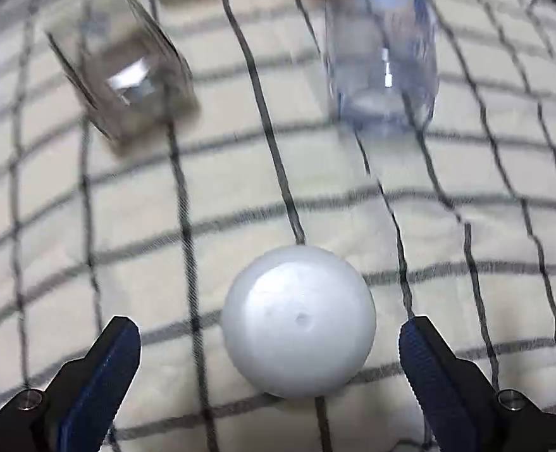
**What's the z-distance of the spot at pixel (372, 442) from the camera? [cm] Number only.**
20.1

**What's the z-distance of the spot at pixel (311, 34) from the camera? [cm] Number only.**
27.9

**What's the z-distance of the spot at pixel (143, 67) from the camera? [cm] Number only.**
21.0

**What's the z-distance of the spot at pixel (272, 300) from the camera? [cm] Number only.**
16.1

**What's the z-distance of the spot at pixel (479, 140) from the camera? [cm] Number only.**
25.7

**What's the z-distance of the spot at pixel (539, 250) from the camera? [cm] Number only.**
23.3

